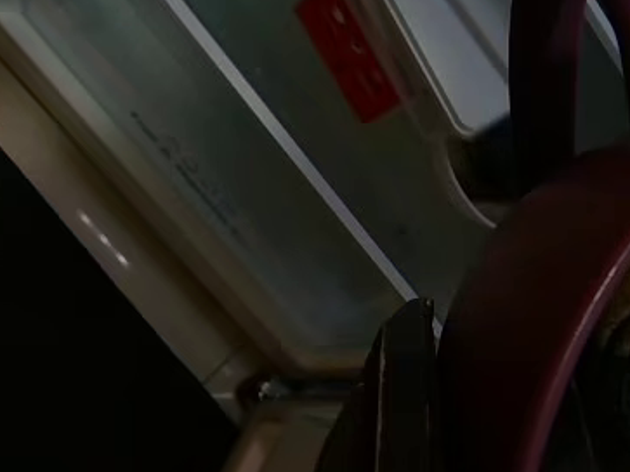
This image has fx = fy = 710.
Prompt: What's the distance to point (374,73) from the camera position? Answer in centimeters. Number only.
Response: 53.0

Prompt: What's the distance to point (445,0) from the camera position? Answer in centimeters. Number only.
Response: 48.9

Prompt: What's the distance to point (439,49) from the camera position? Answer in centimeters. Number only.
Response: 48.0

